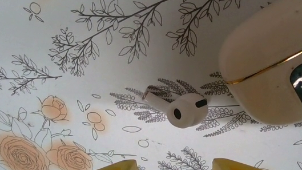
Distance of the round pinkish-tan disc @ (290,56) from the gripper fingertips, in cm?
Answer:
6.2
